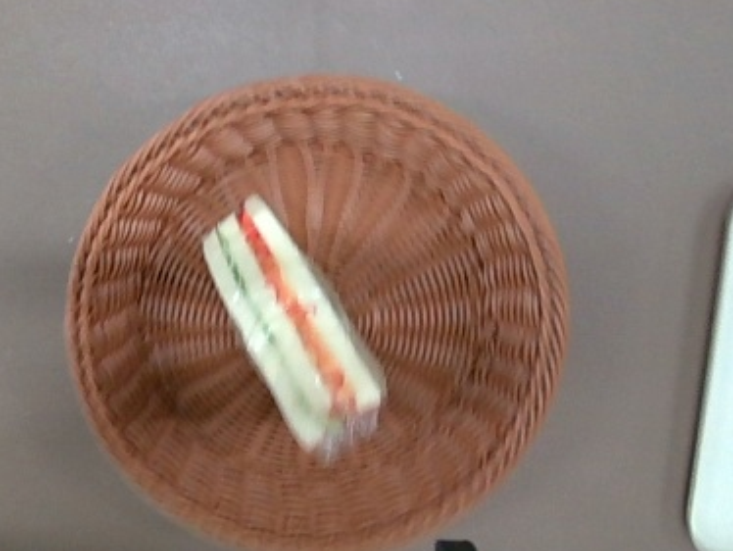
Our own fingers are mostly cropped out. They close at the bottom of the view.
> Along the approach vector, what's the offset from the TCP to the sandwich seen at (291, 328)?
0.243 m.
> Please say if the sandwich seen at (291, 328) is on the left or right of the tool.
Right.
